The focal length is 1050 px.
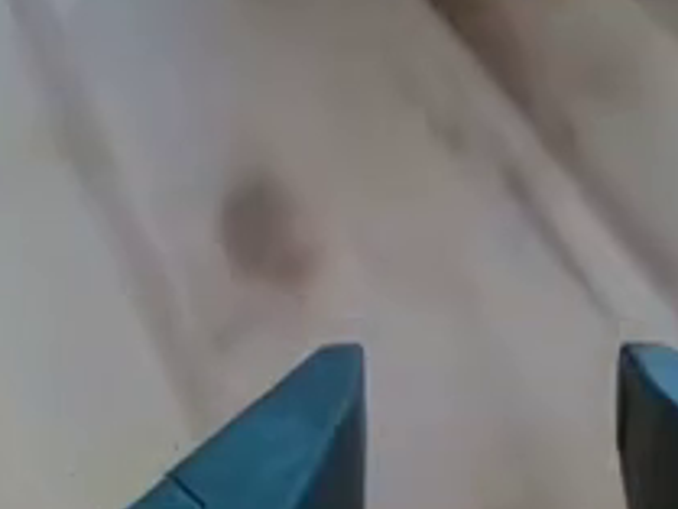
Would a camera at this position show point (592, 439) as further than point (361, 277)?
No

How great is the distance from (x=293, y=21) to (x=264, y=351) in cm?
9.9

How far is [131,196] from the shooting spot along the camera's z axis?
0.25 m

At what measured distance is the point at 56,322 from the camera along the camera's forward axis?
0.776 feet

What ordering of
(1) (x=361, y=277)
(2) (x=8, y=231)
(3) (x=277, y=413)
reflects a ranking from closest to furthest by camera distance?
(3) (x=277, y=413) < (1) (x=361, y=277) < (2) (x=8, y=231)

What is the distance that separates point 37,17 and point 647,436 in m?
0.25

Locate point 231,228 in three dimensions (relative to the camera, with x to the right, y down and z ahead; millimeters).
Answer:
(-24, -6, 242)

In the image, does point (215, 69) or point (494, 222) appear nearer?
point (494, 222)

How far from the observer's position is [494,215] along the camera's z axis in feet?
0.75

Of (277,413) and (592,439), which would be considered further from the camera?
(592,439)

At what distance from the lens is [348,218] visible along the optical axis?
237 mm

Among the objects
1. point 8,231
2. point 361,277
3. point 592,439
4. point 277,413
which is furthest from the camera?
point 8,231

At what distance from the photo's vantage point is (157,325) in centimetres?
23.0

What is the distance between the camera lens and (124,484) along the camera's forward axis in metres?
0.21

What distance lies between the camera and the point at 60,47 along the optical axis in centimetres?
28.9

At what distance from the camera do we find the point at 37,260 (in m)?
0.25

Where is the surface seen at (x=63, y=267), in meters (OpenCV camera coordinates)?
(-0.062, 0.003, 0.245)

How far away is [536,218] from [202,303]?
7.4 cm

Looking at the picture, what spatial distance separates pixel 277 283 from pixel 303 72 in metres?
0.06

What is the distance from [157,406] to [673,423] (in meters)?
0.15

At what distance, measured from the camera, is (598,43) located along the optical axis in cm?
25.1

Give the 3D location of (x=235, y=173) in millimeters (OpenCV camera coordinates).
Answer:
(-24, -19, 251)

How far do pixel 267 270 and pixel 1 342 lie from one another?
2.37 inches
